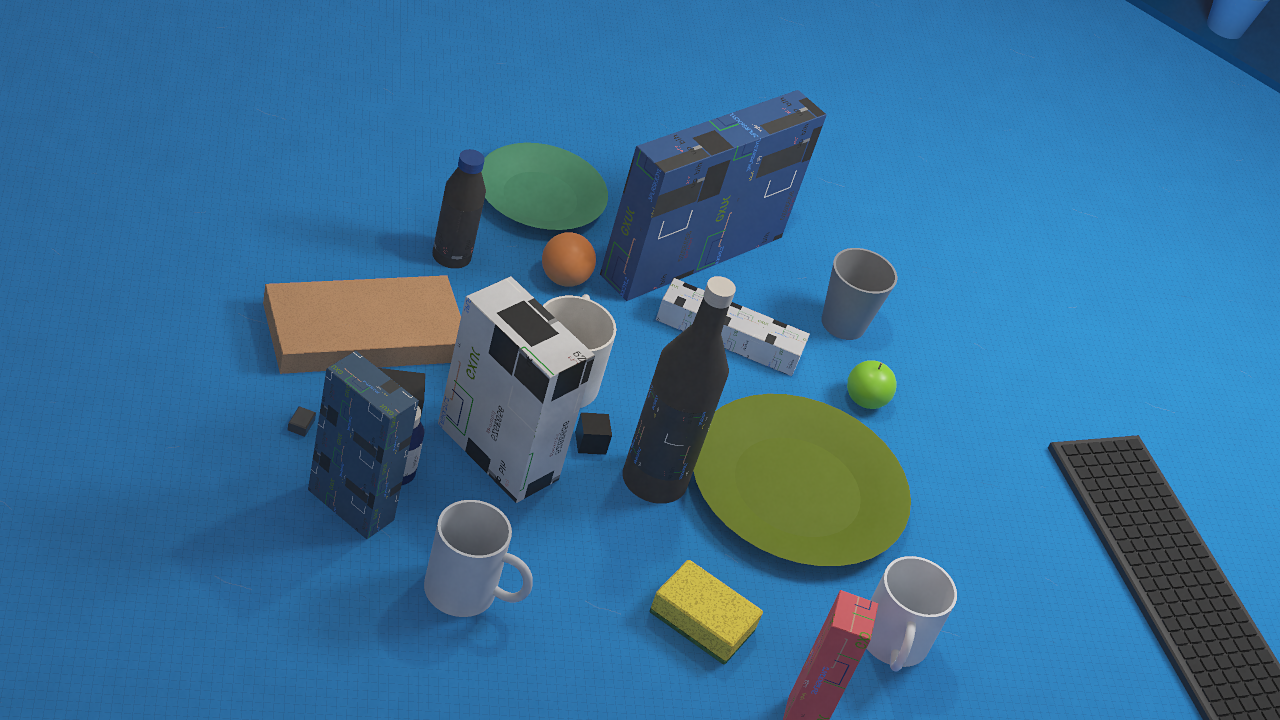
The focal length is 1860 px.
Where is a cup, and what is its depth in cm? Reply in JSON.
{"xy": [856, 292], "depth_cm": 228.5}
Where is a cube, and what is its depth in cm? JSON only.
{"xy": [593, 433], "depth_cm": 209.3}
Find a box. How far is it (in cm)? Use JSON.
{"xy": [710, 193], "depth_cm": 226.9}
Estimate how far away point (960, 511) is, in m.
2.184
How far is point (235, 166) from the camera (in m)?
2.327
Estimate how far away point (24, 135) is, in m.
2.280
